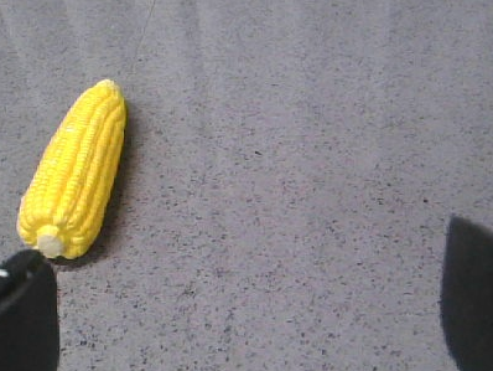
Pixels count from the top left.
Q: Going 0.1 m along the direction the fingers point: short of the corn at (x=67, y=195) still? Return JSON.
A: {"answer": true}
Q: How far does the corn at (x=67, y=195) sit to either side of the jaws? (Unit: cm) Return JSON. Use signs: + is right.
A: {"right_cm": -11.0}
